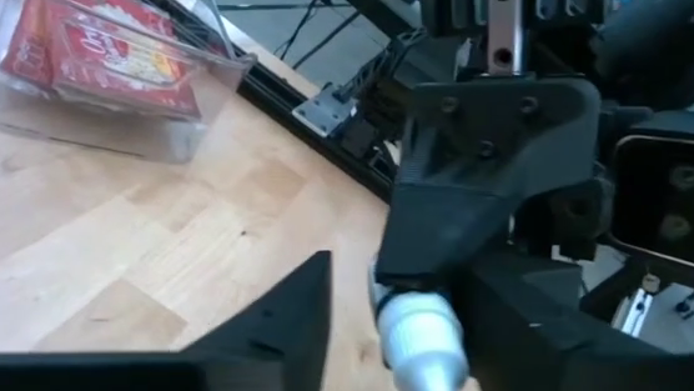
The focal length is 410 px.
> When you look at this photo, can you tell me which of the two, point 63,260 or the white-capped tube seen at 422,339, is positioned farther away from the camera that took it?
Point 63,260
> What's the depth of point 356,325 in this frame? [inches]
12.4 inches
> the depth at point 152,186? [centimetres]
30.1 centimetres
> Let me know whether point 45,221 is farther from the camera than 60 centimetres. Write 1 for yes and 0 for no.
0
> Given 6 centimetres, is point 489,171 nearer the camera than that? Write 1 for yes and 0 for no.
0
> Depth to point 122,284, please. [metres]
0.235 metres
